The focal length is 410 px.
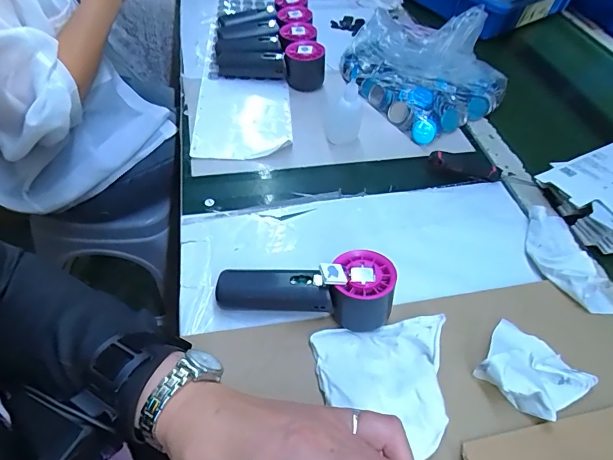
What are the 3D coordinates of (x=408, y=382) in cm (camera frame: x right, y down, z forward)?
(8.4, 12.5, 33.9)

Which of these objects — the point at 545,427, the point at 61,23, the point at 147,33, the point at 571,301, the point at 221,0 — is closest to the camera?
the point at 545,427

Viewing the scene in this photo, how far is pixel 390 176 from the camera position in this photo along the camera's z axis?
512mm

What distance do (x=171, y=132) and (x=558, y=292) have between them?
0.612 meters

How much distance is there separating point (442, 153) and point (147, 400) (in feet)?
1.368

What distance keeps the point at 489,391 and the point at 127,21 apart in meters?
1.341

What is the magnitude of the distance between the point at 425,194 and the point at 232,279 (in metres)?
0.262

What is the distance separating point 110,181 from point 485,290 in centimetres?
57.7

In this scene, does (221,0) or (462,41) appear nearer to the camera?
(462,41)

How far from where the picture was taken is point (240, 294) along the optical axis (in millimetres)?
366

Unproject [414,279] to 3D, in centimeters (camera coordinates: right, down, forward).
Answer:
(10.9, 5.0, 41.2)

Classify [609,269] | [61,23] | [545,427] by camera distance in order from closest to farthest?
1. [545,427]
2. [609,269]
3. [61,23]

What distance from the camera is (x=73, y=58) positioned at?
60.5cm

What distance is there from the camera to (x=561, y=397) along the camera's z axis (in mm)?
346

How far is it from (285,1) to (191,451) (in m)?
0.701

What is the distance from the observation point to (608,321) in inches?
15.75

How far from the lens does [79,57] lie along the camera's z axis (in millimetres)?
607

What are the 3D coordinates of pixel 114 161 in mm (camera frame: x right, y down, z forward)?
(-314, -113, 676)

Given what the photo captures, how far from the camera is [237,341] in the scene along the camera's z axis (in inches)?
14.41

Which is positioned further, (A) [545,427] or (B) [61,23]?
(B) [61,23]

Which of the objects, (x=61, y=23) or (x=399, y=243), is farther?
(x=61, y=23)

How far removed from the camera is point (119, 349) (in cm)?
27.6

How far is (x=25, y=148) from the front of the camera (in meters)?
0.537
